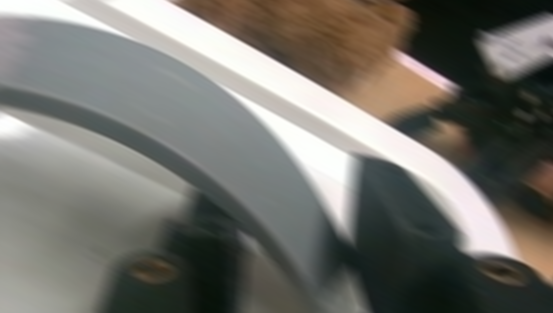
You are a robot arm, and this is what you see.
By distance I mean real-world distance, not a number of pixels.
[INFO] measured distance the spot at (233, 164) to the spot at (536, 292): 5.0 cm
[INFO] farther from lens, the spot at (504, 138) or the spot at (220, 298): the spot at (504, 138)
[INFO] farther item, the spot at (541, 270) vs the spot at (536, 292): the spot at (541, 270)
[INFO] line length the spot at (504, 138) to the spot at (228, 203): 33.6 cm
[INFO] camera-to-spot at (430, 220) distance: 7.8 cm
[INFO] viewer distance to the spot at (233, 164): 8.2 cm
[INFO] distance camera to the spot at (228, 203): 7.6 cm
